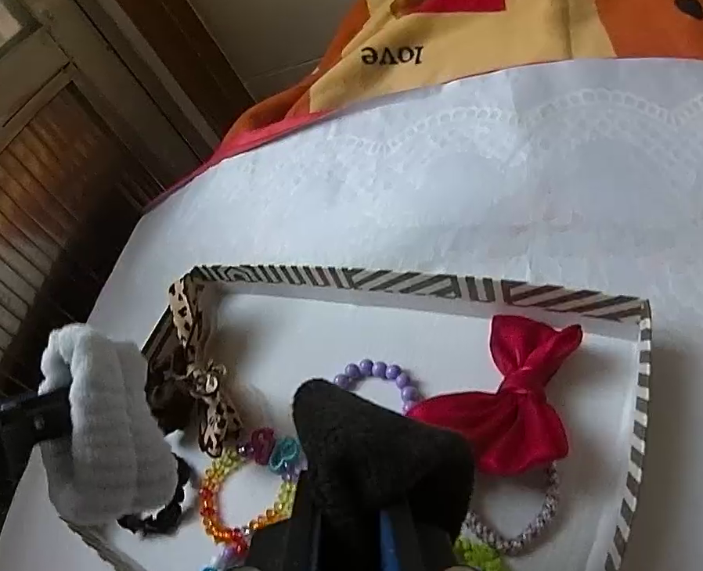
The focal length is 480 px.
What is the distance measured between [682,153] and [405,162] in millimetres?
198

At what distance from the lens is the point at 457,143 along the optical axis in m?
0.329

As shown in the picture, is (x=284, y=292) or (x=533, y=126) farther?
(x=284, y=292)

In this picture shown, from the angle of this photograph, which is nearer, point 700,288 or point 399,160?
point 700,288

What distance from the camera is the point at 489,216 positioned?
302 millimetres

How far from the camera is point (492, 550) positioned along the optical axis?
0.617 feet

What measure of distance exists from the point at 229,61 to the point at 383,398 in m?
0.694

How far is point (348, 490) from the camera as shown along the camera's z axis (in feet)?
0.333

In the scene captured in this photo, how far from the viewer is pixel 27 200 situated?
49.1 centimetres

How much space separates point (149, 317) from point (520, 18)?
418 mm

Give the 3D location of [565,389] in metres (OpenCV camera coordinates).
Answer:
(0.114, 0.052, 0.233)

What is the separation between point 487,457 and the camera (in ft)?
0.664

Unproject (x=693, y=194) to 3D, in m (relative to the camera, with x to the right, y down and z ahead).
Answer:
(0.217, -0.068, 0.248)

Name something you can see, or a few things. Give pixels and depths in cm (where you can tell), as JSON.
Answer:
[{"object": "purple bead bracelet", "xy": [380, 371]}, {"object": "fuzzy black scrunchie", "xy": [380, 454]}, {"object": "silver braided band", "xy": [527, 516]}, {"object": "orange bead bracelet", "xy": [237, 501]}, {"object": "white lace cloth", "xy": [637, 181]}, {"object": "red bow", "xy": [507, 406], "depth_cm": 21.5}]

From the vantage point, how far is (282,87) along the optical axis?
0.770 m

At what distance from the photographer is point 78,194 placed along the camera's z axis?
561 mm

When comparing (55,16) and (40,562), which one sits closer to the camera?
(40,562)

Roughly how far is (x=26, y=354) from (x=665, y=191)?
0.650 meters
